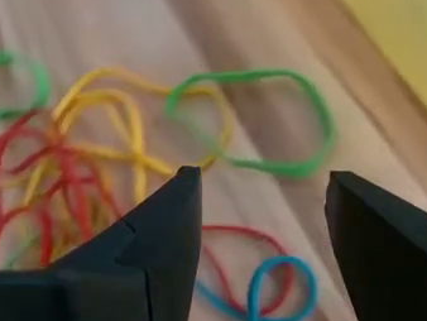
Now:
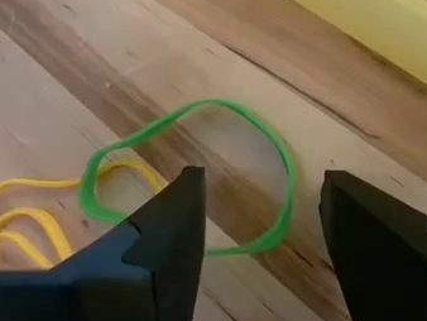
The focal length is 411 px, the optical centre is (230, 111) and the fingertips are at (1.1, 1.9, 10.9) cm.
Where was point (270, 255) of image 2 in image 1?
[289, 184]
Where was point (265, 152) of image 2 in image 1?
[313, 122]
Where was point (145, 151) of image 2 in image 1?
[228, 90]
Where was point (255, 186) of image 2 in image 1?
[296, 138]
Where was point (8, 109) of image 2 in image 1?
[131, 24]
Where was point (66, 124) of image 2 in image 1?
[175, 51]
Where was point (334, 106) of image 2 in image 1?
[371, 113]
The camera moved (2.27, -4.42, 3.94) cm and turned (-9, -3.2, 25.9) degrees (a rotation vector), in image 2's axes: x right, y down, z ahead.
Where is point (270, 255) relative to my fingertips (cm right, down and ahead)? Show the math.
Same point in image 1: (289, 184)
Lens distortion: small
Corrected for the turn = (289, 184) rotated by (9, 3.2, -25.9) degrees = (323, 83)
Disparity in y = 83 - 255 = -172 px
Pixels from centre = 83 - 111 = -28 px
Depth = (focal length × move down - pixels from centre × move ahead) / disparity = (411 × (-4.42) - (-28) × 3.94) / (-172) = (-1816.62 - (-110.32)) / (-172) = -1706.3 / (-172) = 9.9 cm
Right of the camera = (x - centre x) × depth / focal length = (270 - 230) × 9.9 / 411 = 1.0 cm
Down from the camera = (y - centre y) × depth / focal length = (255 - 111) × 9.9 / 411 = 3.5 cm
Offset = (right, down, depth) - fingertips = (1.0, 3.5, 9.9) - (1.1, 1.9, 10.9) = (-0.1, 1.6, -1.0) cm
If I closed now, would that point be between the fingertips? maybe
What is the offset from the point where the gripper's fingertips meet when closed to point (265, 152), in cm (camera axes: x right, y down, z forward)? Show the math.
Same point in image 1: (313, 122)
Lens distortion: small
Corrected for the turn = (313, 122) rotated by (9, 3.2, -25.9) degrees = (320, 15)
Disparity in y = 15 - 152 = -137 px
Pixels from centre = 15 - 111 = -96 px
Depth = (focal length × move down - pixels from centre × move ahead) / disparity = (411 × (-4.42) - (-96) × 3.94) / (-137) = (-1816.62 - (-378.24)) / (-137) = -1438.38 / (-137) = 10.5 cm
Right of the camera = (x - centre x) × depth / focal length = (265 - 230) × 10.5 / 411 = 0.9 cm
Down from the camera = (y - centre y) × depth / focal length = (152 - 111) × 10.5 / 411 = 1.0 cm
Offset = (right, down, depth) - fingertips = (0.9, 1.0, 10.5) - (1.1, 1.9, 10.9) = (-0.2, -0.9, -0.4) cm
If I closed now, would that point be between the fingertips? yes
